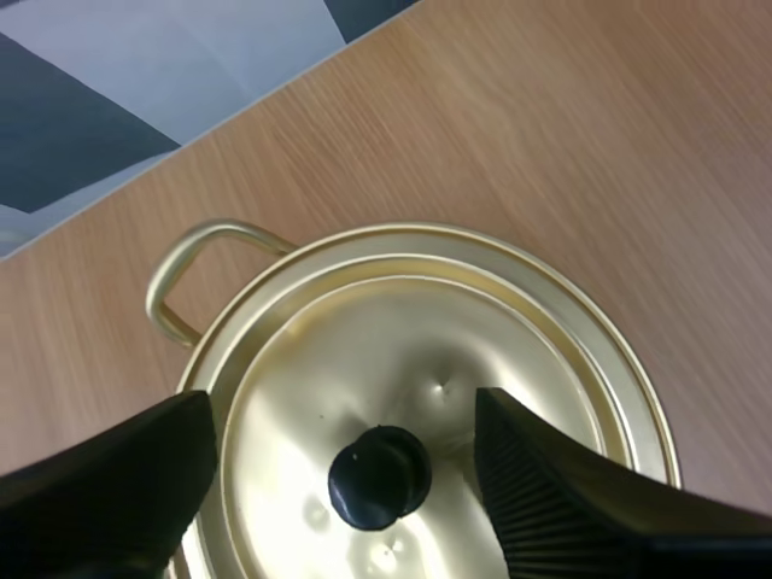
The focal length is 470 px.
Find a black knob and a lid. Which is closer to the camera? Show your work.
Black knob: at (379, 477), depth ≈ 12.9 cm
Lid: at (483, 350), depth ≈ 16.5 cm
Comparison: 12.9 < 16.5
Answer: black knob
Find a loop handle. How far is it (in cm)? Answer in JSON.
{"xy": [179, 255], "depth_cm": 27.7}
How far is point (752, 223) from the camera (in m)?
0.206
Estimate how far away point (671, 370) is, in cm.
20.3
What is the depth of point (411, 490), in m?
0.131
